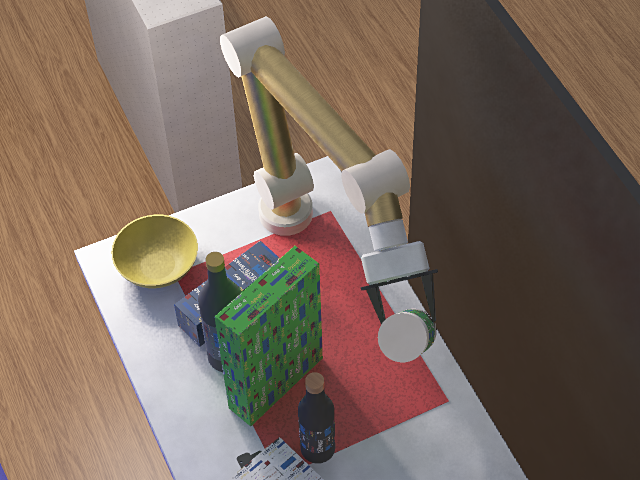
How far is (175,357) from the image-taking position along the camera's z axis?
2.49 m

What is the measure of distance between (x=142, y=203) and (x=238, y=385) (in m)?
1.60

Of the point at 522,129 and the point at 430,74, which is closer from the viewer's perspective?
the point at 522,129

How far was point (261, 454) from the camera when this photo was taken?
92.70 inches

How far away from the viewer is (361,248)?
262.4cm

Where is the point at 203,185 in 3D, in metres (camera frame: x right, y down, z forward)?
(-0.310, -0.145, 3.686)

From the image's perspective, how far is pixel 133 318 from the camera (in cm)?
254.3

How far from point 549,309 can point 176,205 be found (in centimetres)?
148.7

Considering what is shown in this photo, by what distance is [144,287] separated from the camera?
100.00 inches

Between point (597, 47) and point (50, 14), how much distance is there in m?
1.67

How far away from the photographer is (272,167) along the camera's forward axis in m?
2.53

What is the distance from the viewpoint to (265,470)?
7.667 feet

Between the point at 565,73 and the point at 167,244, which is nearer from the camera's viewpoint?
the point at 167,244

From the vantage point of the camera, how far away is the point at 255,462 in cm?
234.6

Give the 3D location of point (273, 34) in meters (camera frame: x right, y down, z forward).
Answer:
(-0.080, -0.353, 2.375)

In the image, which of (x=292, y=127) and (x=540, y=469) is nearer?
(x=540, y=469)

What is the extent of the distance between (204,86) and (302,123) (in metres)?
1.11
